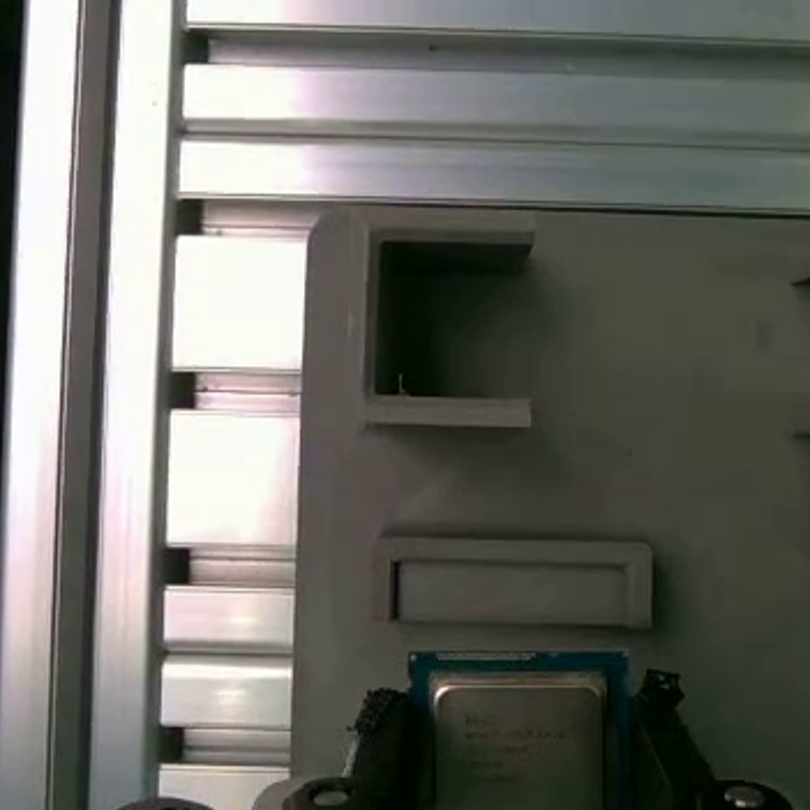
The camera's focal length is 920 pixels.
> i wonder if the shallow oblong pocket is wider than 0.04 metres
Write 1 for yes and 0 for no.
0
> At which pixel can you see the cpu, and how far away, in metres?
518,767, 0.144 metres
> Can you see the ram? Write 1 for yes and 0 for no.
0
